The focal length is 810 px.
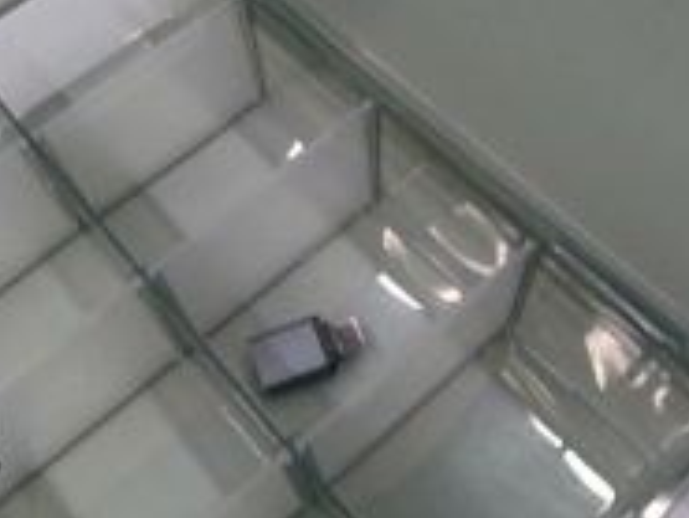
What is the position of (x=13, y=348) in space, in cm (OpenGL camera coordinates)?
(-8.5, -2.3, -20.1)

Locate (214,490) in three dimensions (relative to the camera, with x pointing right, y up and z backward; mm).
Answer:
(-30, -53, -183)

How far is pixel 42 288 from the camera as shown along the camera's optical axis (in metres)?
0.208

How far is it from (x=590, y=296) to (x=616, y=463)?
1.75 inches

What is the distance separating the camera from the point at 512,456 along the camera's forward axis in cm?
18.4

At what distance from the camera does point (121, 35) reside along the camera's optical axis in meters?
0.240

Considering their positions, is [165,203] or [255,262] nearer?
[255,262]

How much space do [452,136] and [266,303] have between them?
68mm

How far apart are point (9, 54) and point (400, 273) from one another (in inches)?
4.78

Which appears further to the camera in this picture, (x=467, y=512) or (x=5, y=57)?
(x=5, y=57)

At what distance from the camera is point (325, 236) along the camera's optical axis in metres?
0.208

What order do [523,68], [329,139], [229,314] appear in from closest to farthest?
1. [329,139]
2. [229,314]
3. [523,68]

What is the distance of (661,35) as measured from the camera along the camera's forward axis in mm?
233

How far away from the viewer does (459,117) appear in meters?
0.224

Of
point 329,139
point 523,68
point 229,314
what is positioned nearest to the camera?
point 329,139

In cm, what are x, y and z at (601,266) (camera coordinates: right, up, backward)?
(5.1, -0.1, -16.6)

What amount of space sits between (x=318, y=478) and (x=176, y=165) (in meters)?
0.104

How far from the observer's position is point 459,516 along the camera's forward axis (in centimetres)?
17.8

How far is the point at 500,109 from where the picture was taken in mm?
225

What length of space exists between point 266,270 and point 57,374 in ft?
0.185

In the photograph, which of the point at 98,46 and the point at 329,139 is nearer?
the point at 329,139

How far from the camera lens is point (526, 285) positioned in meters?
0.178

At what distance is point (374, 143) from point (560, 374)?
69 millimetres
